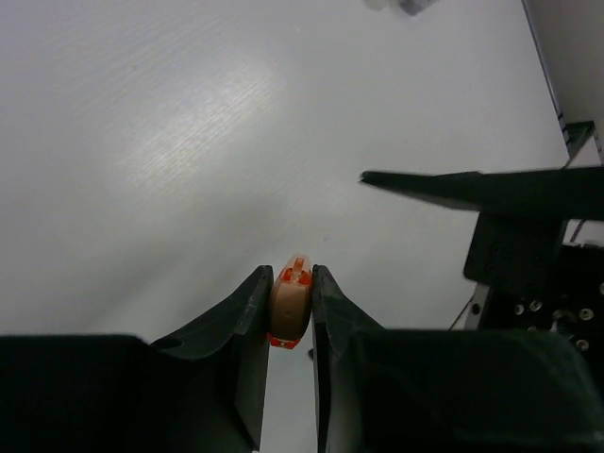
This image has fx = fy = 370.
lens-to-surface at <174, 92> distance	33 centimetres
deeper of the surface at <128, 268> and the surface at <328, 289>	the surface at <128, 268>
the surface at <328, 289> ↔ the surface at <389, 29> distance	43 centimetres
